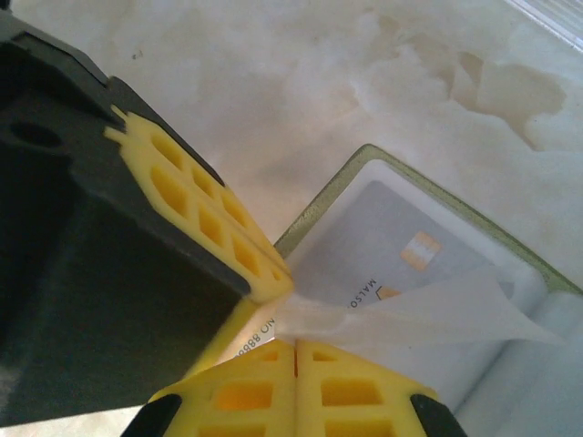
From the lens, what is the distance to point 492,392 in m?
0.10

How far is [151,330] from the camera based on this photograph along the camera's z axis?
6.4 cm

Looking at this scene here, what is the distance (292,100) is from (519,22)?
9.0 centimetres

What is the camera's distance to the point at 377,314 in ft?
0.36

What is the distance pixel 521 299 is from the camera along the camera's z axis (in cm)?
10.4

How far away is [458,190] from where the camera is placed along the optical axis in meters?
0.12

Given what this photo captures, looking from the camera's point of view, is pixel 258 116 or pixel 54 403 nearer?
pixel 54 403

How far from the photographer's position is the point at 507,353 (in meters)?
0.10

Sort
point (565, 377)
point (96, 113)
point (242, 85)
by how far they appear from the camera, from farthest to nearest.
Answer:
point (242, 85)
point (565, 377)
point (96, 113)

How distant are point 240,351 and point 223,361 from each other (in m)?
0.04

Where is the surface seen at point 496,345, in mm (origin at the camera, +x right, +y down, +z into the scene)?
(59, 36, 102)

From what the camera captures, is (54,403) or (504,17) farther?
(504,17)

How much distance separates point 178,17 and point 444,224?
148mm

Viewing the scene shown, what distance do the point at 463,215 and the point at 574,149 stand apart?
4.5 cm

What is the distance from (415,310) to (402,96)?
80 millimetres

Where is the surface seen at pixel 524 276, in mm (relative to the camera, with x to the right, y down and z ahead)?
(69, 16, 106)

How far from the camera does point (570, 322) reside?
0.329ft

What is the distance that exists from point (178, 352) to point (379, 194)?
0.275 feet

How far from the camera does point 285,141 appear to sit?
0.14 metres

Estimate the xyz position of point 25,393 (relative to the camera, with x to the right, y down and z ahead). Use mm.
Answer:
(-48, 31, 63)

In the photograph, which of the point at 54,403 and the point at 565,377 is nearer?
the point at 54,403

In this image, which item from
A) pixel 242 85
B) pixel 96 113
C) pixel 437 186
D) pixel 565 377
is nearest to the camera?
pixel 96 113

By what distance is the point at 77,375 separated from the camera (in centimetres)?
6.5
